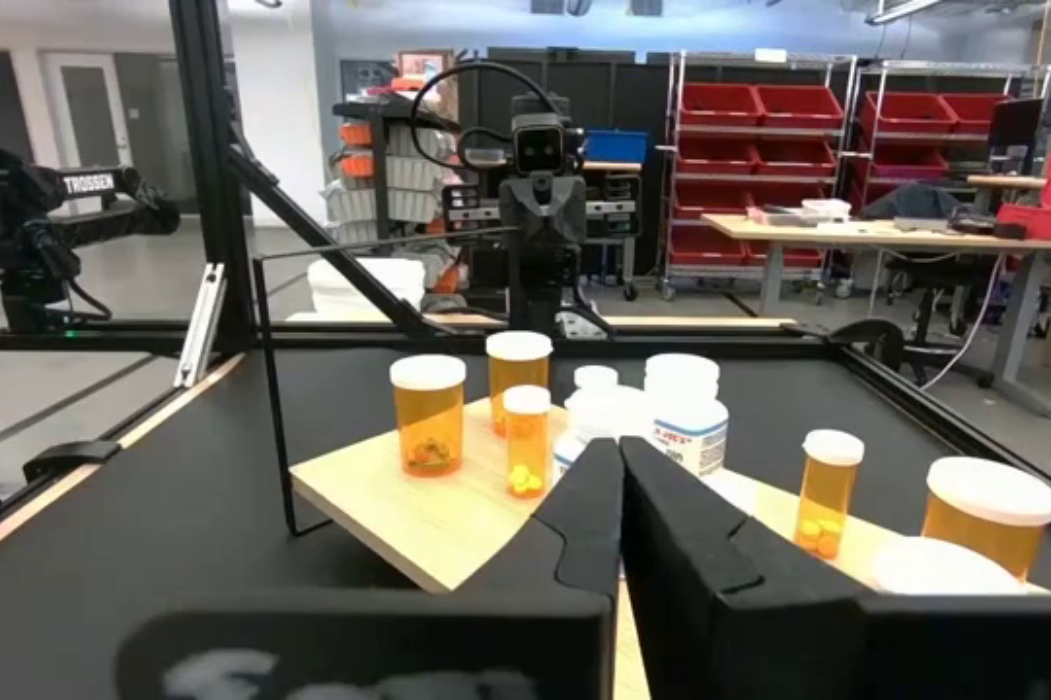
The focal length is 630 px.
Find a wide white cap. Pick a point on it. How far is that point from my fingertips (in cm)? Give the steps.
Where the fingertips would meet: at (616, 460), depth ≈ 10.9 cm
Wide white cap: at (921, 564), depth ≈ 21.2 cm
Ahead = object depth − fingertip depth = 21.2 − 10.9 = 10.3 cm
Right of the fingertips ≈ 11.4 cm
Down from the fingertips ≈ 5.4 cm
Total distance = √(ahead² + right² + down²) = √(10.3² + 11.4² + 5.4²) = 16.3 cm
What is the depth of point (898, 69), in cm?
440.9
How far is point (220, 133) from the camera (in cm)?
67.6
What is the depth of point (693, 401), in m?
0.34
